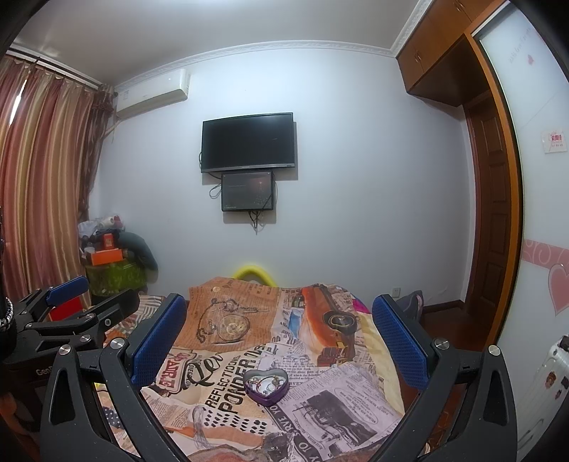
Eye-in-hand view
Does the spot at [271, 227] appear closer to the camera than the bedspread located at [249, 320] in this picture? no
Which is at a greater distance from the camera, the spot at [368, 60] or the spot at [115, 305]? the spot at [368, 60]
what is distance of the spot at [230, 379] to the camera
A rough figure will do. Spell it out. seventeen inches
